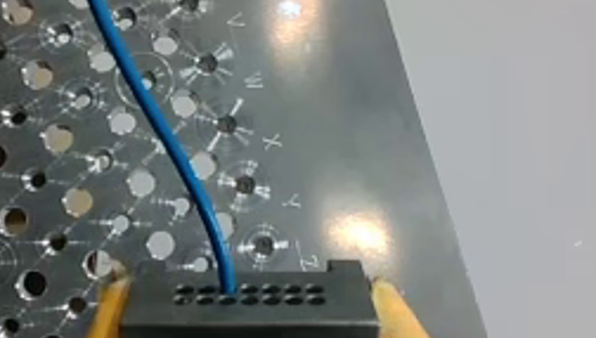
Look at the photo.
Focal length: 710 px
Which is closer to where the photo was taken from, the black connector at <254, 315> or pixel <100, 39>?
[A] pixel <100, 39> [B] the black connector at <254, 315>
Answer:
[B] the black connector at <254, 315>
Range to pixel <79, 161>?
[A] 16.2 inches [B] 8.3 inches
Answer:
[B] 8.3 inches
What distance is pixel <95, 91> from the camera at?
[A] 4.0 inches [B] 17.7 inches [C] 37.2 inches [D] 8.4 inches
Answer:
[D] 8.4 inches
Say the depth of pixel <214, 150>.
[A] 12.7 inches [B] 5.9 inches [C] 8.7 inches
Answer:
[C] 8.7 inches
